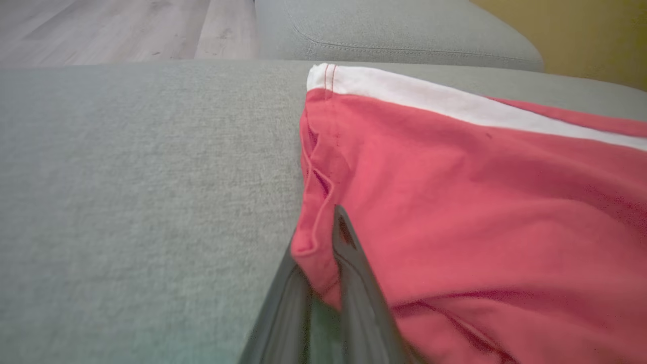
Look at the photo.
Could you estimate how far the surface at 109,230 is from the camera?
3.7in.
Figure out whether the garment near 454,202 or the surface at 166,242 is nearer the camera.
The surface at 166,242.
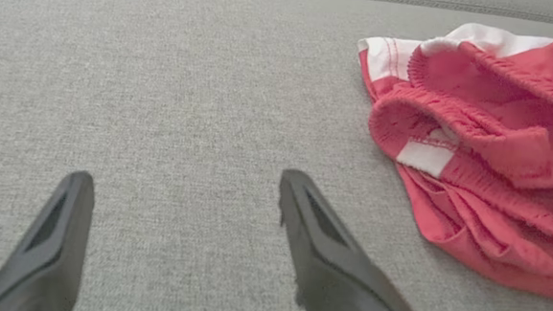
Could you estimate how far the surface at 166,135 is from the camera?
8.3in.
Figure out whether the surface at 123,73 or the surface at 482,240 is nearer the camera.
The surface at 482,240.
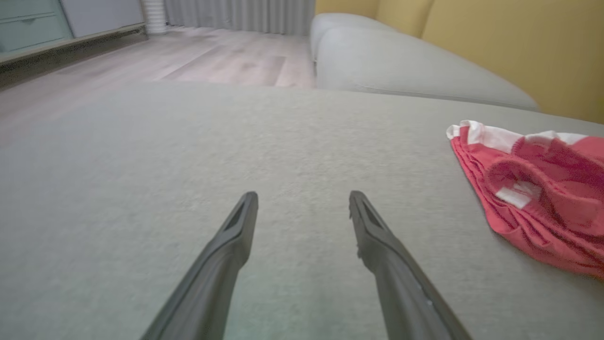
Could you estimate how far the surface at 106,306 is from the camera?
4.6in.
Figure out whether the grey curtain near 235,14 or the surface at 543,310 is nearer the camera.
The surface at 543,310.
